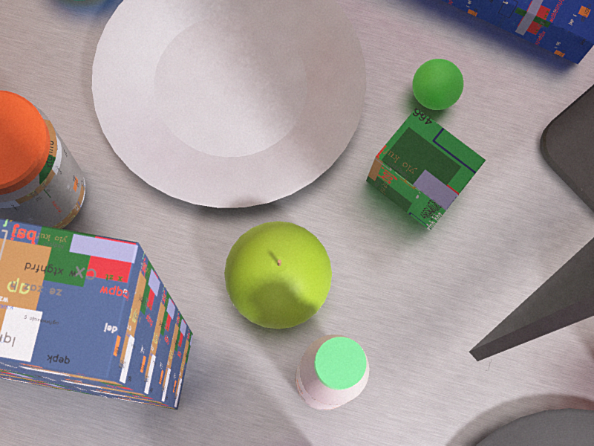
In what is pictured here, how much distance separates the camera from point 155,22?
686 mm

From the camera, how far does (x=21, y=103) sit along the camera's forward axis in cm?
54.9

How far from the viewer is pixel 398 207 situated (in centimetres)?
66.7

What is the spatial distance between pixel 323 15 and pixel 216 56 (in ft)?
0.30

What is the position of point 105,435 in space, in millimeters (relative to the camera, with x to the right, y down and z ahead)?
(-137, 152, 615)

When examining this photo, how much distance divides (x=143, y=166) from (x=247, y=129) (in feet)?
0.28

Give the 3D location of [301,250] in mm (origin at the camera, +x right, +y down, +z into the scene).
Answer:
(3, 19, 586)

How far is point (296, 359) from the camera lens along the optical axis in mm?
634

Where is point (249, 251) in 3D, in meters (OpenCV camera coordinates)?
(-0.033, 0.020, 0.587)

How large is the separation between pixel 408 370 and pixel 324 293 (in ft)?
0.31

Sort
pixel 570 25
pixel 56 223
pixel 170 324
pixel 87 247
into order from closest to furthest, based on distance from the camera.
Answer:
pixel 87 247, pixel 170 324, pixel 56 223, pixel 570 25

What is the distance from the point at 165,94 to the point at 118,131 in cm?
5.1

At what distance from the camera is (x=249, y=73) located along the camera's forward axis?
0.69m

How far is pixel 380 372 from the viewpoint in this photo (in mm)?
634

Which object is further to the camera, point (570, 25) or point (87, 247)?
point (570, 25)

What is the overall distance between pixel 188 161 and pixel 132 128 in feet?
0.16

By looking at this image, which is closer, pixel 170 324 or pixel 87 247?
pixel 87 247

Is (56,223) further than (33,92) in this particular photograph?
No

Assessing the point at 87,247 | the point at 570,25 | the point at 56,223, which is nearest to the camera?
the point at 87,247

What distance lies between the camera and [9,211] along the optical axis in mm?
574

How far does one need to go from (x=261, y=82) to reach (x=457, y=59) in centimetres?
16.1

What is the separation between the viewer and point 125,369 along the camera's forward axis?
1.226 ft

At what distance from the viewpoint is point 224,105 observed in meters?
0.68
